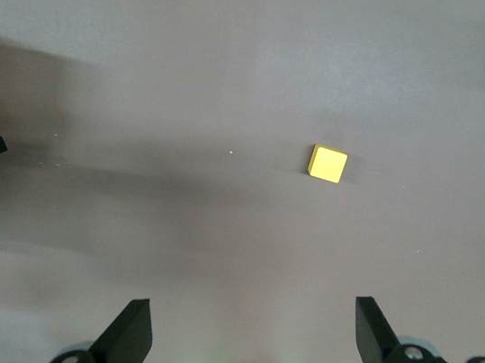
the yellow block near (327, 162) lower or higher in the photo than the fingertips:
Higher
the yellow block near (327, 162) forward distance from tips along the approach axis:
16.1 inches
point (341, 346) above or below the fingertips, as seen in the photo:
Below
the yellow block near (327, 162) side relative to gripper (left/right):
Right
